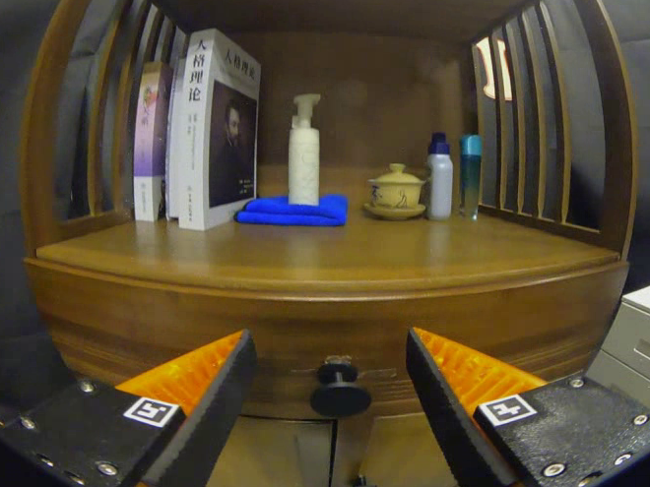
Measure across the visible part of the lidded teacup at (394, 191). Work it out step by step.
True size ≈ 7.2 cm
Edges: (370, 191), (422, 191)
Size in pixels = 422 - 370 = 52 px
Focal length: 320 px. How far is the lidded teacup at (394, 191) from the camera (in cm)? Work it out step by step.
Depth = focal length × true size / size in pixels = 320 × 7.2 / 52 = 44.3 cm
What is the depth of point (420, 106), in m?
0.535
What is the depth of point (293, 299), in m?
0.189
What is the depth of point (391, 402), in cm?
19.3
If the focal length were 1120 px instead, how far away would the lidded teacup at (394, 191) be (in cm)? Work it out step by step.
Depth = focal length × true size / size in pixels = 1120 × 7.2 / 52 = 155.1 cm
